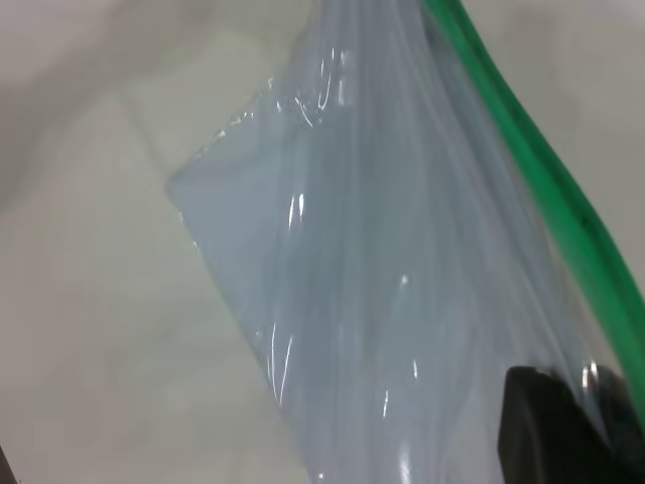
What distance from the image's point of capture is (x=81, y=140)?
43.0cm

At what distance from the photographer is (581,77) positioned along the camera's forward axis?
1.015 ft

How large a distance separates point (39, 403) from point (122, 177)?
15.1cm

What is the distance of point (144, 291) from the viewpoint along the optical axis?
0.377 metres

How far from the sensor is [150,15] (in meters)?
0.438

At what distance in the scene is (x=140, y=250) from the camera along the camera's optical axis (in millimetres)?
386

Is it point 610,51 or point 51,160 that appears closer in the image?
point 610,51

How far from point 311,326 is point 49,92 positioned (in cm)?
27.5

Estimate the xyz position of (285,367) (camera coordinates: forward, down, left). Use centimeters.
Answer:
(32.7, 6.4, 1.7)

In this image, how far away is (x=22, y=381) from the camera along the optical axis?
0.391m

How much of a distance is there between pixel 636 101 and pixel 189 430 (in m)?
0.285

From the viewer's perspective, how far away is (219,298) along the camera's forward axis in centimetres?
35.5

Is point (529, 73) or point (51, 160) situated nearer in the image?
point (529, 73)

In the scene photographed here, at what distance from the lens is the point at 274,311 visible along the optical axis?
337mm

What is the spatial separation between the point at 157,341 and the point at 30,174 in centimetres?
16.9

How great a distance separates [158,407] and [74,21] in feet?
0.938

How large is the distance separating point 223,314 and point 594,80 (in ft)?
0.758

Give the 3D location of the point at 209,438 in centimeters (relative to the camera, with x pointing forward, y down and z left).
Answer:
(33.5, 10.4, 5.9)

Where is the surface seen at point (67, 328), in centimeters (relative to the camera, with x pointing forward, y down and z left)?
(39.0, 5.1, 15.8)

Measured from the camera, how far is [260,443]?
0.324 metres

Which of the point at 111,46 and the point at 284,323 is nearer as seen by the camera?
the point at 284,323
